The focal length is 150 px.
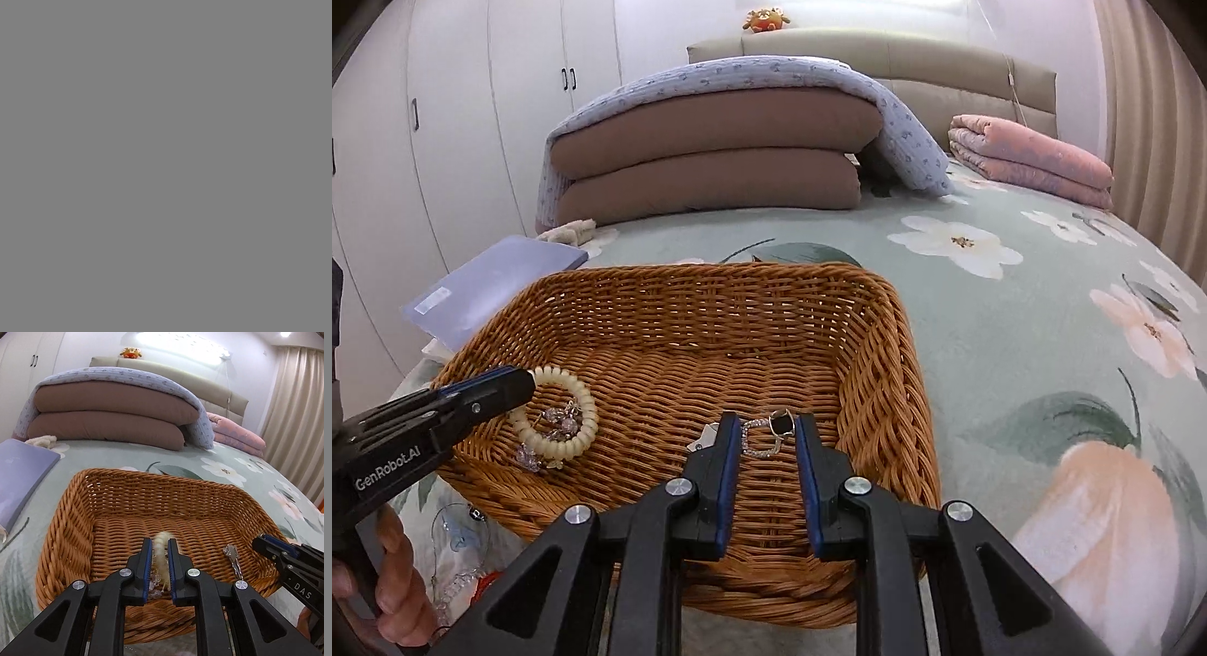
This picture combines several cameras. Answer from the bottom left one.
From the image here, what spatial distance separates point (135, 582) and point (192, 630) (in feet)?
0.179

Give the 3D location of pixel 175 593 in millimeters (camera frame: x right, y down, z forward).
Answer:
(7, 47, 62)

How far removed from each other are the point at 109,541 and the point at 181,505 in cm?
12.1

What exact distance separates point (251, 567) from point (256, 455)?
1427mm

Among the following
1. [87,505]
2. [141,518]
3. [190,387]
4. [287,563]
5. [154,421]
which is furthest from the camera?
[190,387]

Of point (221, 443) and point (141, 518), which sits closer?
point (141, 518)

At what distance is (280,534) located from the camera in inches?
6.92

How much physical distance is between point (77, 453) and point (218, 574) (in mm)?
432

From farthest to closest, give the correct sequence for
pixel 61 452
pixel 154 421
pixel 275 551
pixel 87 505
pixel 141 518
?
1. pixel 154 421
2. pixel 61 452
3. pixel 141 518
4. pixel 87 505
5. pixel 275 551

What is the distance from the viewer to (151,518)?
0.221 meters

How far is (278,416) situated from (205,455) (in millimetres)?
1847

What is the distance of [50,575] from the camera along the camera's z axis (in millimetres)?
69

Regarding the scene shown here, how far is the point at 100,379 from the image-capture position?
0.380 metres

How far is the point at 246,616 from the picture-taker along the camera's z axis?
0.038 m

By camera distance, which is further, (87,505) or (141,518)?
(141,518)

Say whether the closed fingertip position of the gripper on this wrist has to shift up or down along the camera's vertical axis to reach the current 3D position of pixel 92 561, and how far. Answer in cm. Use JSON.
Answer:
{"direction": "down", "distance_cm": 2.8}

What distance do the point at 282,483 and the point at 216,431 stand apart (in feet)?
2.183

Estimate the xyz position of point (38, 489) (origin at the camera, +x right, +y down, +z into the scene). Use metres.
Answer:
(-0.230, -0.013, 0.220)

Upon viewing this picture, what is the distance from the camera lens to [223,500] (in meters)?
0.257

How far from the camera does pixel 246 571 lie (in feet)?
0.566

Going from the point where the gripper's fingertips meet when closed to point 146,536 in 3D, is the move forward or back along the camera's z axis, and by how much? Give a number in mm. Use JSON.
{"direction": "forward", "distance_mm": 57}

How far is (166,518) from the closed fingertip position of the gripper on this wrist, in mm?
102

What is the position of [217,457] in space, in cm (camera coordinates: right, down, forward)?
(26.9, -18.1, 69.8)

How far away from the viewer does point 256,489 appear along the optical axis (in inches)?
19.34

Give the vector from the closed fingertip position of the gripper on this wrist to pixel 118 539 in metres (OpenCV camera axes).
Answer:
(-0.051, 0.012, 0.043)

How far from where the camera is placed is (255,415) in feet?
5.719

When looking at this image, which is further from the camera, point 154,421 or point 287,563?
point 154,421
